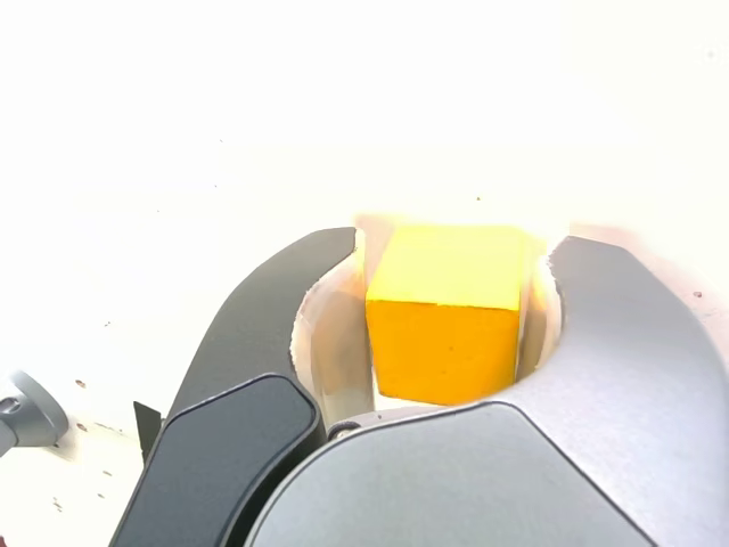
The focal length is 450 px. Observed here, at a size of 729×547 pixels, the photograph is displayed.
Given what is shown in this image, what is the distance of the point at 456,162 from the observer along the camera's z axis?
5.19 inches

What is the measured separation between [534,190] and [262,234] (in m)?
0.10

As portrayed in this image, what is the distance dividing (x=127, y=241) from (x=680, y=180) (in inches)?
8.11

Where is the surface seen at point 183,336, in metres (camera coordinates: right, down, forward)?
(-0.090, 0.032, 0.225)

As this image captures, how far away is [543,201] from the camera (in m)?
0.13

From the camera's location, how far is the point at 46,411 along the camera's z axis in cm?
31.7

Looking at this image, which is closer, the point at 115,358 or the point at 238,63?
the point at 238,63

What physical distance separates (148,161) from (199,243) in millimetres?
37

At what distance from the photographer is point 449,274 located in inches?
4.46

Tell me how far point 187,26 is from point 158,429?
0.840ft

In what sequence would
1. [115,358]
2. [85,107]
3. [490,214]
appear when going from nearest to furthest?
[490,214] → [85,107] → [115,358]

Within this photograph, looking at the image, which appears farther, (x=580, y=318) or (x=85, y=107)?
(x=85, y=107)

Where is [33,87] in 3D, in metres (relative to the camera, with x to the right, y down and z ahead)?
(-0.122, -0.070, 0.165)

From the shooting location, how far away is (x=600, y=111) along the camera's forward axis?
11.3 centimetres

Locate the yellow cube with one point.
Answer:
(450,313)

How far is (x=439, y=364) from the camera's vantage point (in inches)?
4.52

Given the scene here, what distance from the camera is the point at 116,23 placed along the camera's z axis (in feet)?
0.46

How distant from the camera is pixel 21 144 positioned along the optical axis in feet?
0.60
